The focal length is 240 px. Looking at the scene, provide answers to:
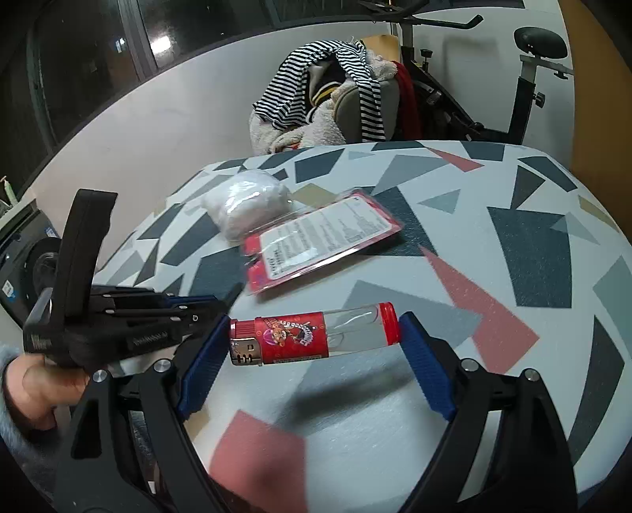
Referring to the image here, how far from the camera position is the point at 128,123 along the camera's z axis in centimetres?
76.6

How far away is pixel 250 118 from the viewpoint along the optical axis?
938 mm

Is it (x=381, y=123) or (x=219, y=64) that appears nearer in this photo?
(x=381, y=123)

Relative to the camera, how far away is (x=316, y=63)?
25.37 inches

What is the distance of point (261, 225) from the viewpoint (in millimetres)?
291

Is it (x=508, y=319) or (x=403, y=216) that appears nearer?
(x=508, y=319)

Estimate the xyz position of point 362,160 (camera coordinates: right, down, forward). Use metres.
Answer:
(0.083, -0.168, 0.412)

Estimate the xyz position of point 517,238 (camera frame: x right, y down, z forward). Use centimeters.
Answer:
(20.2, -1.5, 18.3)

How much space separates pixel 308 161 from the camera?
47.6 centimetres

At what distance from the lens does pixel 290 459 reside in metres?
0.109

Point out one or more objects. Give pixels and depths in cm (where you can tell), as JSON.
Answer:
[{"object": "patterned tablecloth", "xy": [514, 253], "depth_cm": 17.3}, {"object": "large red lighter", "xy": [300, 336], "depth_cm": 10.6}, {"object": "exercise bike", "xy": [529, 79]}, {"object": "red blister pack", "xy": [320, 241], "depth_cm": 24.2}]

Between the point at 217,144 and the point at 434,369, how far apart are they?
1240 mm

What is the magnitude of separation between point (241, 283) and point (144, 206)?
1153 mm

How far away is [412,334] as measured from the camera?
9.5cm

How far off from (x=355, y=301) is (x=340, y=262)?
50 millimetres

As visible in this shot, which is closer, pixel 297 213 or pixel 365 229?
pixel 365 229

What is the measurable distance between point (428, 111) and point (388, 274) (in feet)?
3.249

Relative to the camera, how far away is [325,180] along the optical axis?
0.380m
